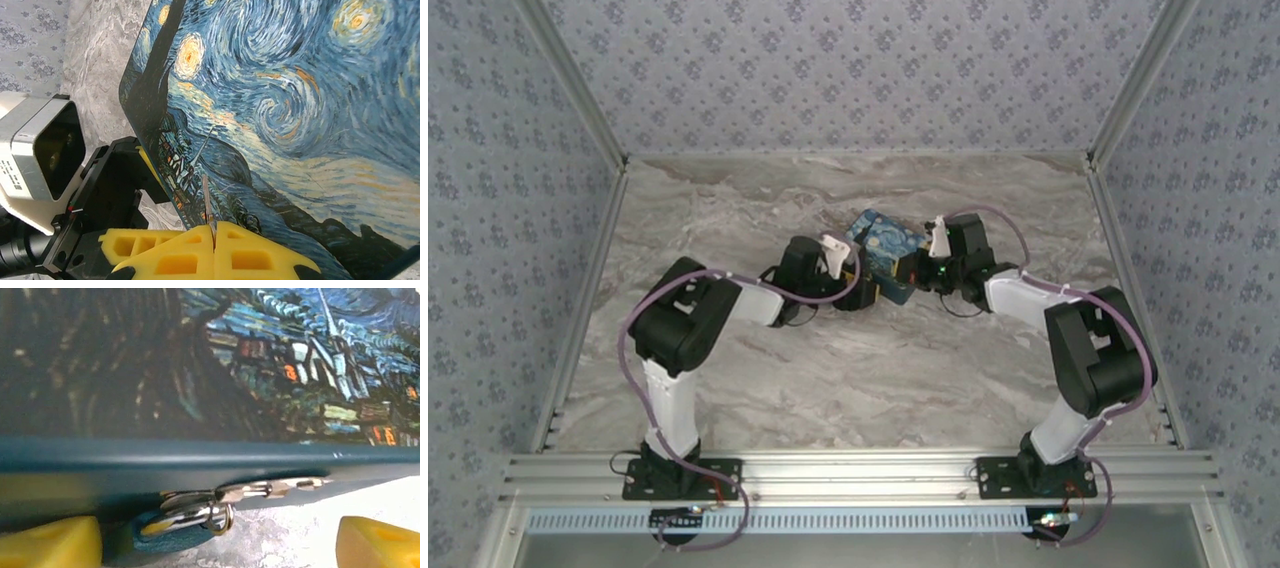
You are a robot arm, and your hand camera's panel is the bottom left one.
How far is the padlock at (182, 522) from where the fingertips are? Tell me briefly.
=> Around 1.7 centimetres to the padlock at (182, 522).
